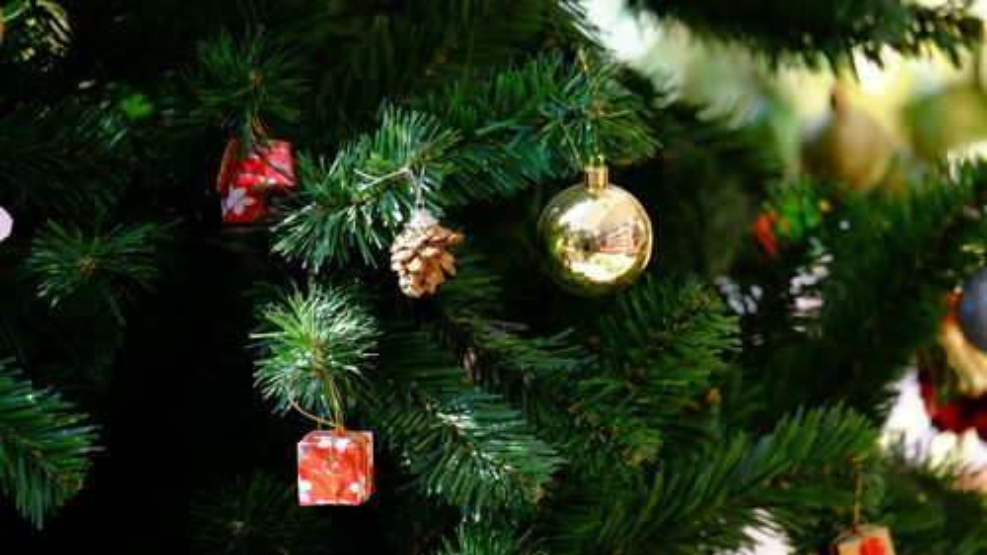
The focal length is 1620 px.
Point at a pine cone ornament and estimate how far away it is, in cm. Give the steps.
Pixel: (423, 253)
Edges: (413, 295), (431, 214)
Size in pixels = √((431 - 413)² + (295 - 214)²) = 83 px
Real size ≈ 4.2 cm
Distance from the camera = focal length · real size / size in pixels = 1620 · 4.2 / 83 = 82.0 cm
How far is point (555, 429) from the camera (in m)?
0.894
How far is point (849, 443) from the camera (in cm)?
97.7
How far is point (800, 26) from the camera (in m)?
1.118
